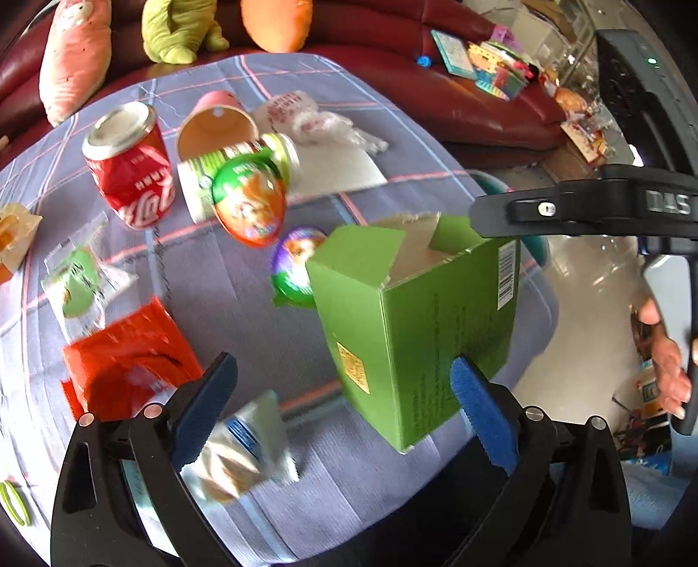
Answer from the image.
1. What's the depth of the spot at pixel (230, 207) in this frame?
16.0 centimeters
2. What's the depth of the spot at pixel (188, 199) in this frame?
15.8 centimeters
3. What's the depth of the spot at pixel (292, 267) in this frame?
17.5 centimeters
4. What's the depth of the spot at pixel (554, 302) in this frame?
25.6 centimeters
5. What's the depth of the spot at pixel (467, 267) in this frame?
10.0 centimeters
